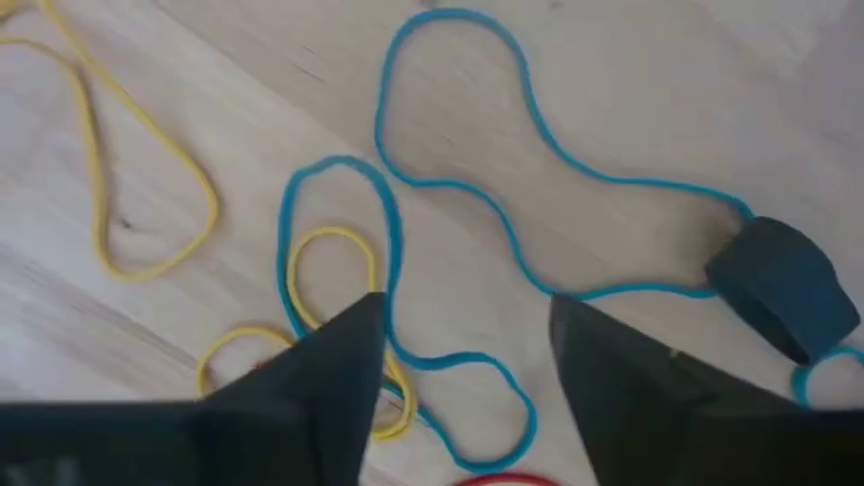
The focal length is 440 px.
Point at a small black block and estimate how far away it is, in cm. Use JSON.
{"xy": [772, 276], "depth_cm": 12.1}
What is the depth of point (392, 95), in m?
0.134
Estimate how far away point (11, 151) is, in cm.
13.8
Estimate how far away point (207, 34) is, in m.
0.130
